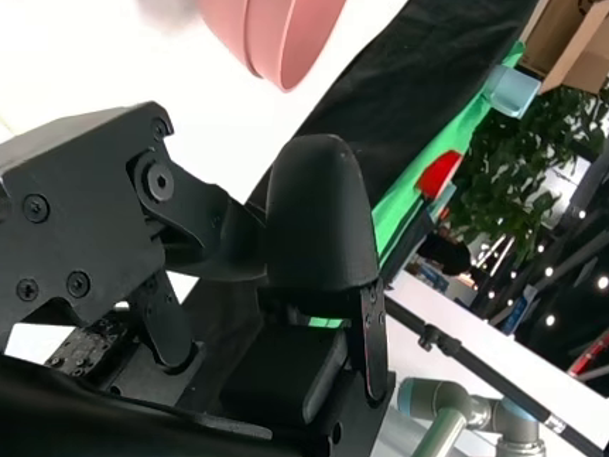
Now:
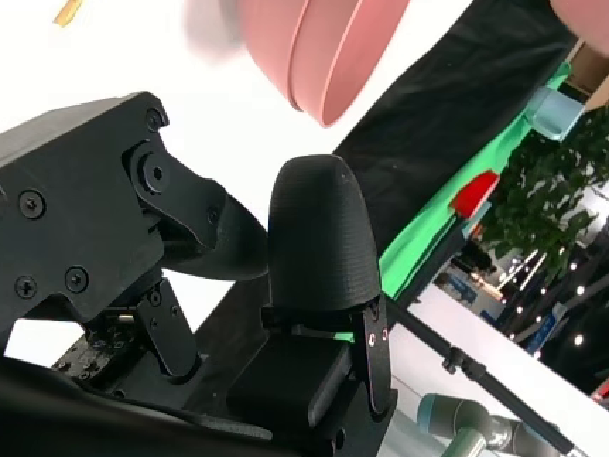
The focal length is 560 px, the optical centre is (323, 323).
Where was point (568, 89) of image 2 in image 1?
[524, 69]
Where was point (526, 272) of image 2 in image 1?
[495, 257]
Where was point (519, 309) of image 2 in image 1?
[491, 294]
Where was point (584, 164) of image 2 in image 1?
[544, 147]
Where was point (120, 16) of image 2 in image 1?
out of view
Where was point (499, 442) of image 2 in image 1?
[479, 421]
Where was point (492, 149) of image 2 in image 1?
[453, 128]
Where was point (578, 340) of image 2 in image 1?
[550, 320]
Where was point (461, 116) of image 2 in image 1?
[421, 97]
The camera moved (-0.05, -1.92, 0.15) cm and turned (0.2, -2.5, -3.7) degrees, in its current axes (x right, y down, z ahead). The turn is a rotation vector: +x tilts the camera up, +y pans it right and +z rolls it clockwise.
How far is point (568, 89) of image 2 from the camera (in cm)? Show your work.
Match in image 1: (524, 69)
Lens distortion: small
Without the rotation = (524, 69) rotated by (-0.2, 2.5, 3.7) degrees = (568, 81)
Parallax in y = 81 - 89 = -8 px, too small to triangulate
Estimated depth ≈ 178.5 cm
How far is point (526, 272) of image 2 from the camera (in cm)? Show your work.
Match in image 1: (495, 257)
Lens distortion: small
Without the rotation = (495, 257) rotated by (-0.2, 2.5, 3.7) degrees = (526, 270)
Parallax in y = 270 - 272 = -2 px, too small to triangulate
Estimated depth ≈ 441.2 cm
